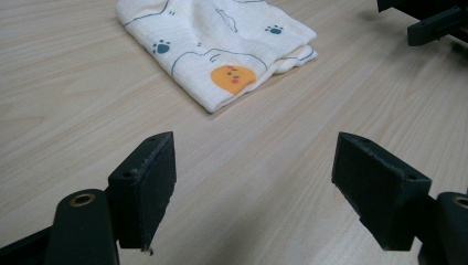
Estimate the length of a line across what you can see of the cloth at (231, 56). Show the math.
Physical size ~ 15.4 cm
Opposite edges: (153, 56), (316, 56)
Size in pixels = 316 - 153 = 163 px
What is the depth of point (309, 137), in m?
0.178
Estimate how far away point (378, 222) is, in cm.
7.4
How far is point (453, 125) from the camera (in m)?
0.218
